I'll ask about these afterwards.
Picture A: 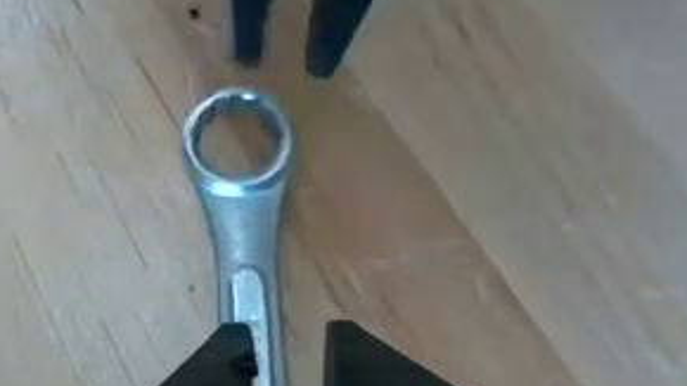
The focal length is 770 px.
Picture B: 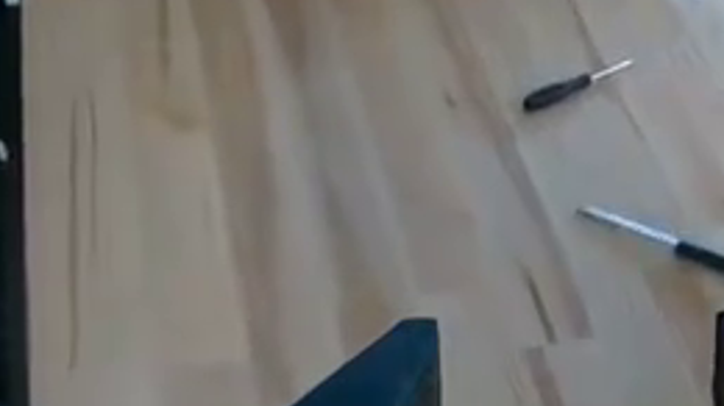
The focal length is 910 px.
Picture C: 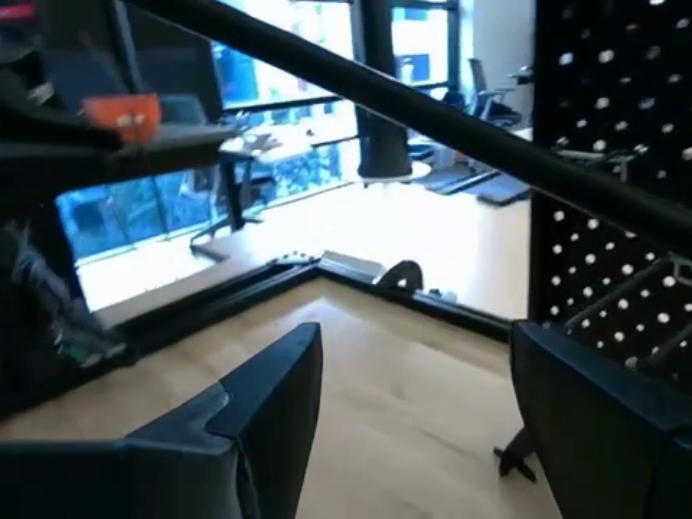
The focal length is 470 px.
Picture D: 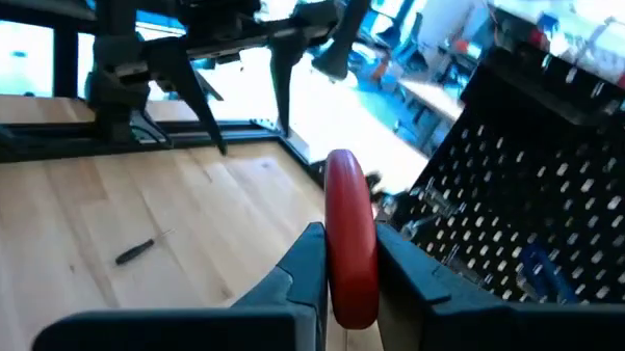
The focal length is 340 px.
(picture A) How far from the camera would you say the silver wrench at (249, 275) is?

~14 cm.

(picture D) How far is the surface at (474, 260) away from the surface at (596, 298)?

~12 cm.

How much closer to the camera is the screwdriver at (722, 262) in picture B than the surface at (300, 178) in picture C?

289 cm.

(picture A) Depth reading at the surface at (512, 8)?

~17 cm.

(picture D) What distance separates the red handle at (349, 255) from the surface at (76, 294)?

~44 cm.

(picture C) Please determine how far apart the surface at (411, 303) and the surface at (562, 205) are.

~31 cm.

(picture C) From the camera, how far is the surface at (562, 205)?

~30 cm.

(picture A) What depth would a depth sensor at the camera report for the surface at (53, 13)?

~17 cm.

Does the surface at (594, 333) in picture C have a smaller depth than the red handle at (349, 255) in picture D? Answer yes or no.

No.

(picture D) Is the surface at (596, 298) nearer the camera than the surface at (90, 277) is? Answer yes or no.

Yes.

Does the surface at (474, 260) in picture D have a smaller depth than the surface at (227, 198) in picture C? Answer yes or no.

Yes.

